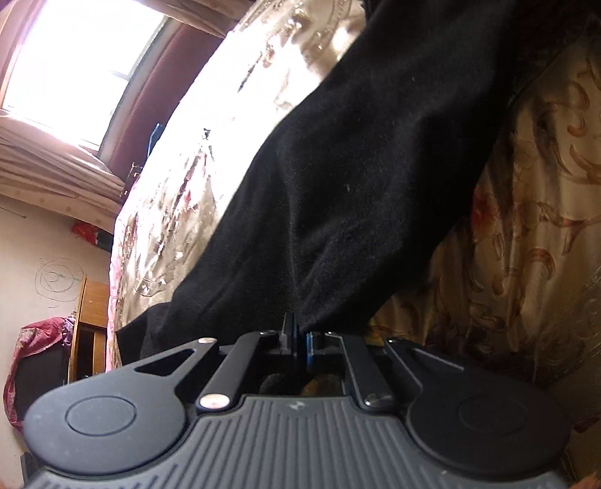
Weighing the point at column 81, row 181 against the point at column 421, row 193 for camera distance, the nearer is the point at column 421, row 193.
The range offset of the point at column 280, row 50 beyond the point at column 118, row 463 is 31 cm.
From the viewpoint of this photo, the point at column 314, row 99 is 18 cm away.
